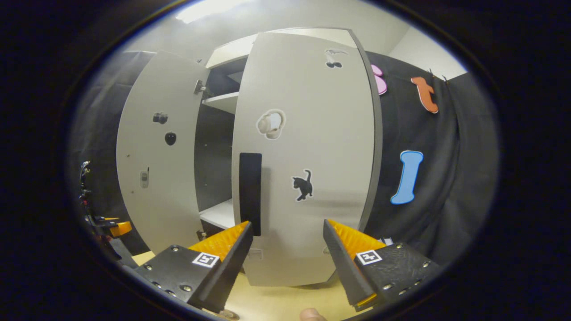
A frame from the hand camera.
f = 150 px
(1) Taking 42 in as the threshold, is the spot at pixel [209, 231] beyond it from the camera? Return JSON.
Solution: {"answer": false}
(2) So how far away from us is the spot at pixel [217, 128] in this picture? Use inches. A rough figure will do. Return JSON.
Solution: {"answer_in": 19}
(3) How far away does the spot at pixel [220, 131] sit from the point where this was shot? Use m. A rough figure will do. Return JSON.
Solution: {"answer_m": 0.51}
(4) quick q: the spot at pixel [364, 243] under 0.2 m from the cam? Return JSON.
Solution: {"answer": true}
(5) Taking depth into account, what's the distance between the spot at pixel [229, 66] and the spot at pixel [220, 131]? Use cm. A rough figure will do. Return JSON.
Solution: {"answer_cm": 29}
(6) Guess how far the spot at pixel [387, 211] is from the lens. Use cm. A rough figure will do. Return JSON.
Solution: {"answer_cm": 58}
